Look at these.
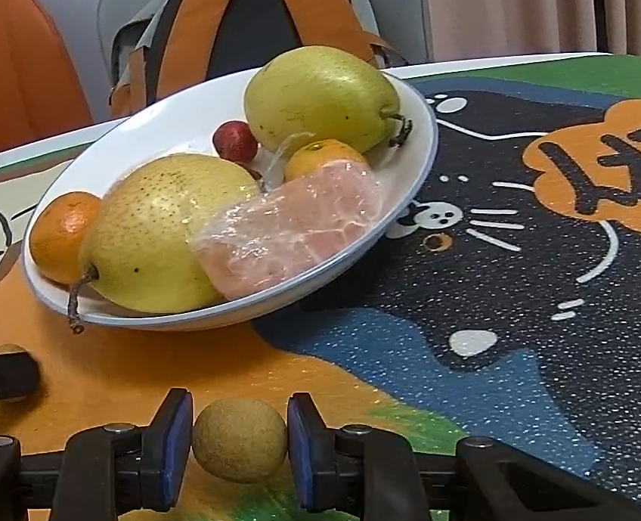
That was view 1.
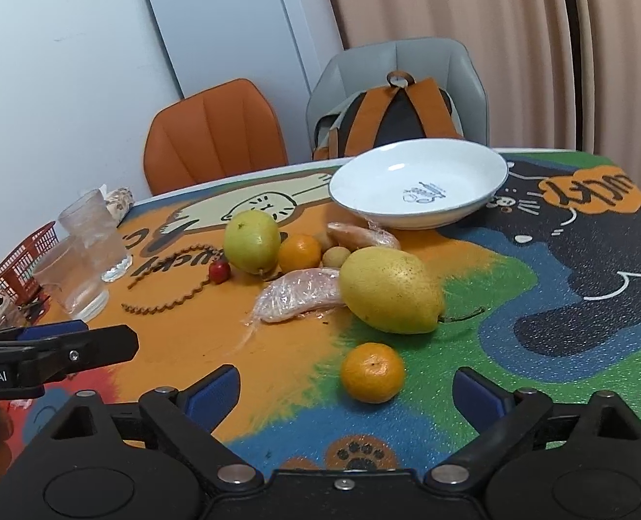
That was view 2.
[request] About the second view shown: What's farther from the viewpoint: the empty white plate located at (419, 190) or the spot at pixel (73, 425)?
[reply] The empty white plate located at (419, 190) is further.
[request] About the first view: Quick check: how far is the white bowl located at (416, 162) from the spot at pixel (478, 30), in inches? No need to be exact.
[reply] Approximately 51 in.
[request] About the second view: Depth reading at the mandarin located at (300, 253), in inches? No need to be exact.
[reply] It's about 13 in away.
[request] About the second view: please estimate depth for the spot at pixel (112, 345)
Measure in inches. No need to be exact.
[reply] About 6 in.
